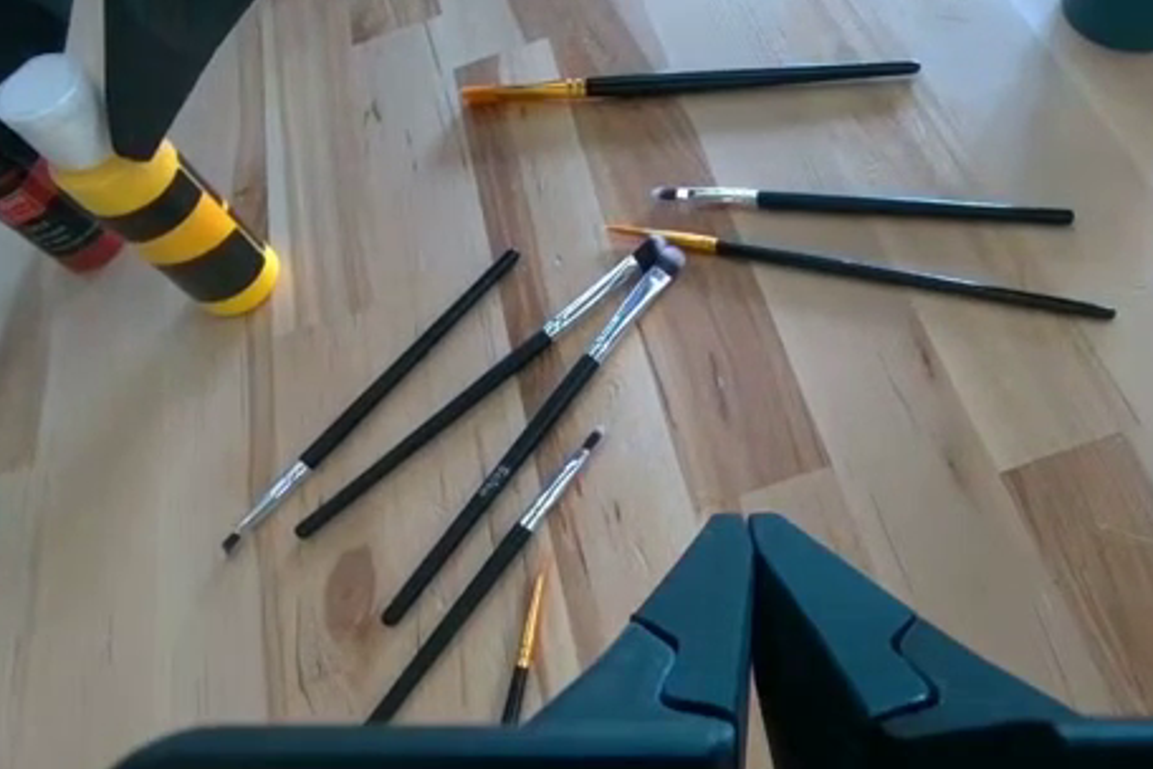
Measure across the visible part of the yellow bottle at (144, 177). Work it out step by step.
Physical span ≈ 3.1 cm
Edge pixels: (107, 221), (171, 147)
Span in the image = √((171 - 107)² + (221 - 147)²) = 98 px
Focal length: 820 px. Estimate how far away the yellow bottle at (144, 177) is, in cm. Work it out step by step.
Depth = focal length × physical span / span in the image = 820 × 3.1 / 98 = 25.9 cm
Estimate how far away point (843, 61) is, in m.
0.320
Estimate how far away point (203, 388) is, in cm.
29.9
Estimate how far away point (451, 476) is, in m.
0.266
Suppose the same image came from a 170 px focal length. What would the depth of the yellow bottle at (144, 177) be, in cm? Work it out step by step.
Depth = focal length × physical span / span in the image = 170 × 3.1 / 98 = 5.4 cm
